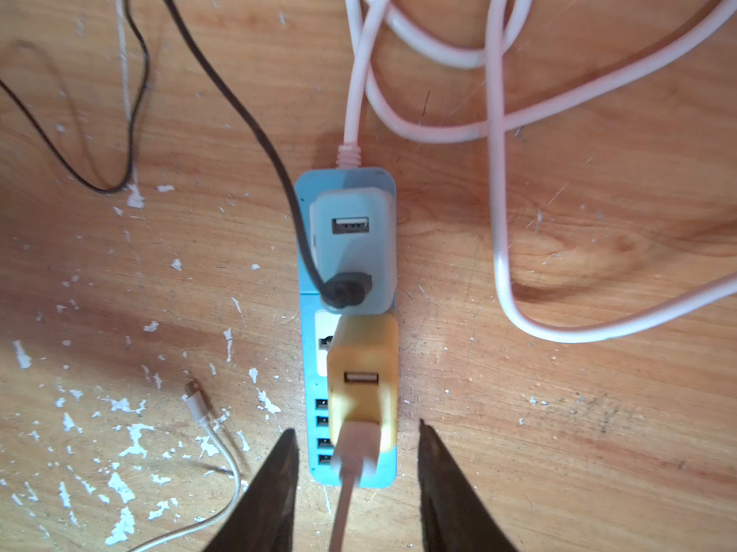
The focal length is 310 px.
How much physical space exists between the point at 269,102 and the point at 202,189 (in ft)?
0.201

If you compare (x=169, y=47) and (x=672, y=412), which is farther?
(x=672, y=412)

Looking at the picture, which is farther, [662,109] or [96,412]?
[96,412]

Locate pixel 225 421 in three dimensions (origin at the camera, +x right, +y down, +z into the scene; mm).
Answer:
(-97, 92, 208)

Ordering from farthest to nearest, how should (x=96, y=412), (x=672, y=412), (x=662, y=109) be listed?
1. (x=96, y=412)
2. (x=672, y=412)
3. (x=662, y=109)

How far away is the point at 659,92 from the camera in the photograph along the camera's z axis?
15.6 cm

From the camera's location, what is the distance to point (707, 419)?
0.187 m

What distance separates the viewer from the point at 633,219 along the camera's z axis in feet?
0.553

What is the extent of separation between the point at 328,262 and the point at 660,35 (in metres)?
0.193

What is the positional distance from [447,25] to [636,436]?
24.3 centimetres

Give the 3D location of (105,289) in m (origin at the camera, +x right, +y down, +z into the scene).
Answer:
(-0.171, 0.008, 0.195)

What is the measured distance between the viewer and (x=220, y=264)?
0.615ft

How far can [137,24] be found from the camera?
0.539 feet

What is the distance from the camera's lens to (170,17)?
0.534 feet

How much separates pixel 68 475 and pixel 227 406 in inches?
5.54

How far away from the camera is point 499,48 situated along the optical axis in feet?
0.477

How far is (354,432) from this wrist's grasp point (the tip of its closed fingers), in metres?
0.011

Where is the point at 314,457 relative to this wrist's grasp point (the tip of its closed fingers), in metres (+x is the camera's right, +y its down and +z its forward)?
(-0.028, 0.044, 0.075)

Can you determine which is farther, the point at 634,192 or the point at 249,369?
the point at 249,369

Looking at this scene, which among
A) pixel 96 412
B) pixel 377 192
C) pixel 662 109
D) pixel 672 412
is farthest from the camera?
pixel 96 412

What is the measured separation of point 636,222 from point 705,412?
4.49 inches

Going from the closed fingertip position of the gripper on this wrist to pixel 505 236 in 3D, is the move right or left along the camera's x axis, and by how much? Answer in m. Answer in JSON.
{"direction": "right", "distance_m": 0.071}

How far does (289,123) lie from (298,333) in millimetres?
115

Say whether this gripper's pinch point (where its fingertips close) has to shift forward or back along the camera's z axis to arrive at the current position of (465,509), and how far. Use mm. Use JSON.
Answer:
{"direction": "back", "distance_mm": 29}

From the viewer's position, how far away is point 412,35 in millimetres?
151

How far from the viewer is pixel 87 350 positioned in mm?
205

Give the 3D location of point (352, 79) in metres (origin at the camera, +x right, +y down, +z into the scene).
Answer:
(-0.009, -0.094, 0.157)
